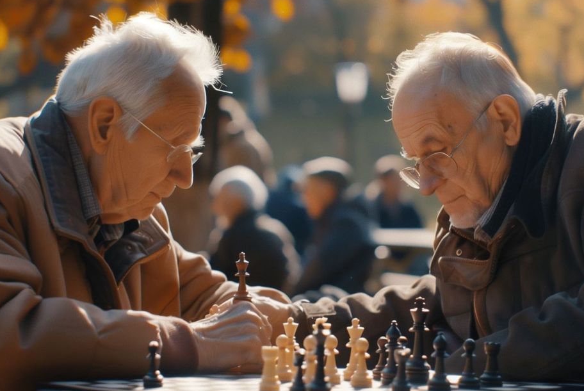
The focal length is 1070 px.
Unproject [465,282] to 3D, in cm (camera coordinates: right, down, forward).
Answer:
(74, 37, 453)

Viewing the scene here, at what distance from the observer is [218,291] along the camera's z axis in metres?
4.93

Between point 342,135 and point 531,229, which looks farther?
point 342,135

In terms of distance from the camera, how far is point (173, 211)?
812 cm

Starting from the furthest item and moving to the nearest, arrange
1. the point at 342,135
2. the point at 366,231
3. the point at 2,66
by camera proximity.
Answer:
the point at 342,135
the point at 2,66
the point at 366,231

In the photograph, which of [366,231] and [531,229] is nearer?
[531,229]

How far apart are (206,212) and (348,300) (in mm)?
3333

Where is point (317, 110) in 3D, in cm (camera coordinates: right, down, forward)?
(106, -345, 4361)

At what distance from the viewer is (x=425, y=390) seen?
3.24m

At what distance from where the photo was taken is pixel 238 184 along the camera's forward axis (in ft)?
33.0

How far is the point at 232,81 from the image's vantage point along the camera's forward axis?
1566 inches

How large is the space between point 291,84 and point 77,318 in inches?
1532

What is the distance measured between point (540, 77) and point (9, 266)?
1144 inches

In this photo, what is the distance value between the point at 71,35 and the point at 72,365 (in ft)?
19.0

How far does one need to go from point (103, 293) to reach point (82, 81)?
2.76 feet

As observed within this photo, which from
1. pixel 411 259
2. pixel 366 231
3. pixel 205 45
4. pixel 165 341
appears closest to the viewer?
pixel 165 341

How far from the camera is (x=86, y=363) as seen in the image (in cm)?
347

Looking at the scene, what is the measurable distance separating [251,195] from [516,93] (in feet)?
18.4

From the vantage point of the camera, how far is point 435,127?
4.46 m

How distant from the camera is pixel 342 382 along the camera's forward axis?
12.3 ft

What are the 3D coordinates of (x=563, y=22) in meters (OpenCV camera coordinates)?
(7.15, -4.57, 28.25)

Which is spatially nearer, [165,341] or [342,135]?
[165,341]

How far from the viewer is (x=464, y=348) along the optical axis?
3.33 meters
